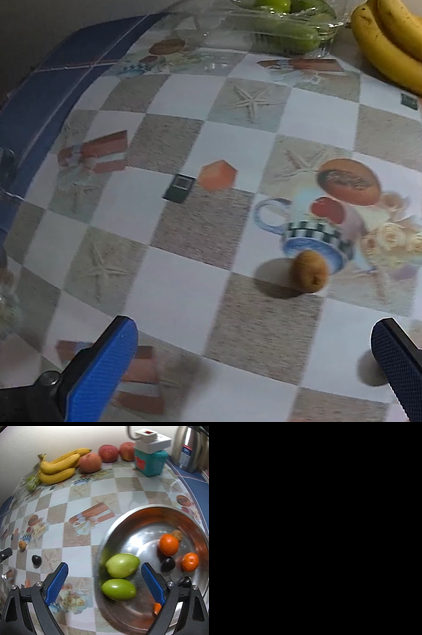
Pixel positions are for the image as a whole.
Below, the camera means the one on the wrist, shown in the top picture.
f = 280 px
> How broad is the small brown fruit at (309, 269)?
In reality, the small brown fruit at (309, 269) is 1.0 inches wide.
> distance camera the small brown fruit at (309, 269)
From where the picture was taken, the small brown fruit at (309, 269) is about 6.5 inches away.
